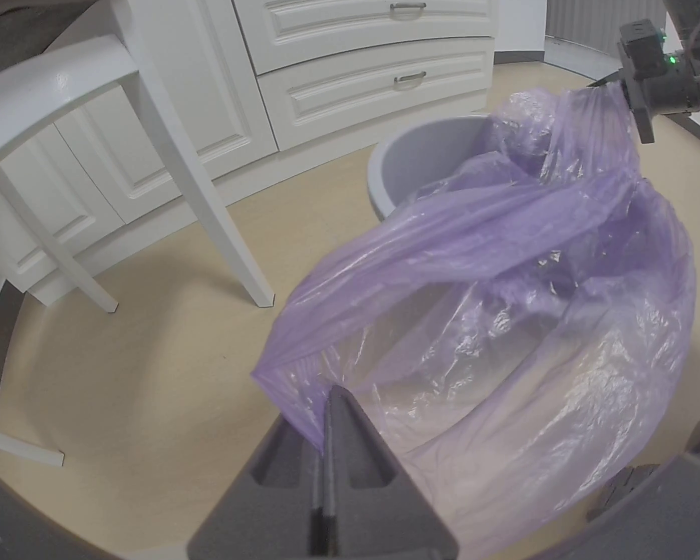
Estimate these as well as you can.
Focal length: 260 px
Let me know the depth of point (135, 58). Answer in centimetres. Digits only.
11.3
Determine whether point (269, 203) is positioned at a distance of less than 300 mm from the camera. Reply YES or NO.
NO.
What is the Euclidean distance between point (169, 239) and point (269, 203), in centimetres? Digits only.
26.7
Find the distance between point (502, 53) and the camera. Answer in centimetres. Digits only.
121.6
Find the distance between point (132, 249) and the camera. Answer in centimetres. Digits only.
51.3
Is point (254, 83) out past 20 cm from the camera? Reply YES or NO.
YES.
